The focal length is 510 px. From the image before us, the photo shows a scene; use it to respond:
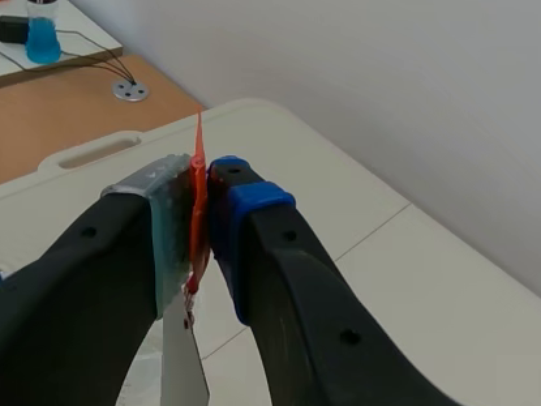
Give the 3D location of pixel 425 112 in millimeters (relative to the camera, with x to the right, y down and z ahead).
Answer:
(223, -130, 735)

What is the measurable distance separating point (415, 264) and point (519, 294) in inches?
4.76

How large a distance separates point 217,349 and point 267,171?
248 mm

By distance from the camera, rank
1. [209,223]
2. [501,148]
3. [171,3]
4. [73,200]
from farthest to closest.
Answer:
1. [171,3]
2. [501,148]
3. [73,200]
4. [209,223]

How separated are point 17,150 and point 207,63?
393 millimetres

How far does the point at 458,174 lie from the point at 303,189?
0.26 meters

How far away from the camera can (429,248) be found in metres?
0.60

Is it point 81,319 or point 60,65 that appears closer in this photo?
point 81,319

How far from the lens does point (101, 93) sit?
102.0cm

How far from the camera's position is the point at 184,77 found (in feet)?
3.52

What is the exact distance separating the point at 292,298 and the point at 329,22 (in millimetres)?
767

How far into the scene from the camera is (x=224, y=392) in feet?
1.40

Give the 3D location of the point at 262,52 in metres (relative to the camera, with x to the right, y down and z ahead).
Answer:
(-0.014, -0.268, 0.896)

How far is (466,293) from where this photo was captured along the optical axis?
565mm

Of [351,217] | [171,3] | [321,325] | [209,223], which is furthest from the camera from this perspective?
[171,3]

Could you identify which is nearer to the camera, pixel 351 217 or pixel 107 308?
pixel 107 308

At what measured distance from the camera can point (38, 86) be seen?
986mm

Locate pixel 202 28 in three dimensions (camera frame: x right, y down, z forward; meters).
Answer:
(-0.133, -0.342, 0.973)

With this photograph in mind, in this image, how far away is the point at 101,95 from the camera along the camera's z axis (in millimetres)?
1013

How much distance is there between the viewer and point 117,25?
3.804ft

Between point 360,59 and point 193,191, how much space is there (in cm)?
69.6

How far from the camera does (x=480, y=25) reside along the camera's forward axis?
2.071 feet

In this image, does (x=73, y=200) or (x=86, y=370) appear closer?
(x=86, y=370)
